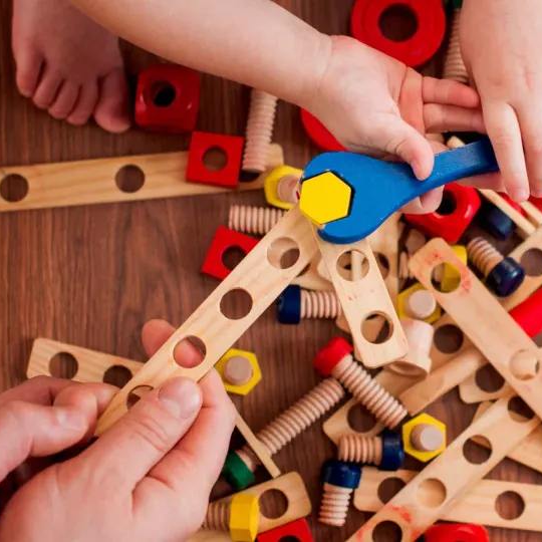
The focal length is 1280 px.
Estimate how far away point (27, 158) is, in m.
0.665
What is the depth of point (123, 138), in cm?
66.9
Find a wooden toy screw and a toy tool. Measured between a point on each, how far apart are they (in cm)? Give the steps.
Wooden toy screw: pixel (295, 420), depth ≈ 62.9 cm
Toy tool: pixel (386, 185), depth ≈ 54.9 cm
Offset across the image ≈ 11.8 cm
Depth offset = 62.9 - 54.9 = 8.0 cm
Total distance = √(offset across the image² + depth offset²) = √(11.8² + 8.0²) = 14.3 cm
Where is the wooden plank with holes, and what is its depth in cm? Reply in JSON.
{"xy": [99, 181], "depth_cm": 65.9}
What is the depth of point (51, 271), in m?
0.658
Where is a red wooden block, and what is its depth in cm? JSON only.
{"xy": [451, 219], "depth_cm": 64.4}
